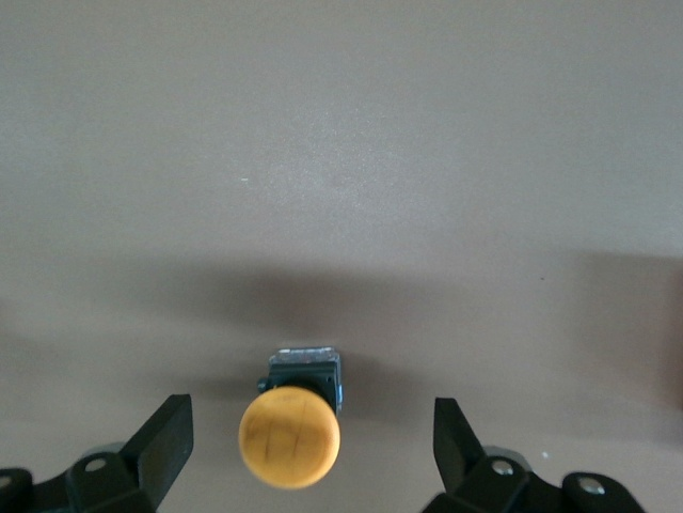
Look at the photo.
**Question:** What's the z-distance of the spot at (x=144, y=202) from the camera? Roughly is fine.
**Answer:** 222 mm or so.

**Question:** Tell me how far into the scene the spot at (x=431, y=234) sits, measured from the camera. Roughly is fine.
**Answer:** About 232 mm from the camera.

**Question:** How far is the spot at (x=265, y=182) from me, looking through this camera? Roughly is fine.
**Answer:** Its depth is about 225 mm.

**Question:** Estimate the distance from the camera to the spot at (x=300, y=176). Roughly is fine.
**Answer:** Roughly 226 mm.

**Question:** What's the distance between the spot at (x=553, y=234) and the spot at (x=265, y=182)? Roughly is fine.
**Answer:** 166 mm

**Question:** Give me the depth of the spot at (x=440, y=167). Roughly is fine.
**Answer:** Depth: 230 mm.

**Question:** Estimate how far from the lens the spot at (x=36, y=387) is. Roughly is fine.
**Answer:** I'd estimate 225 mm.

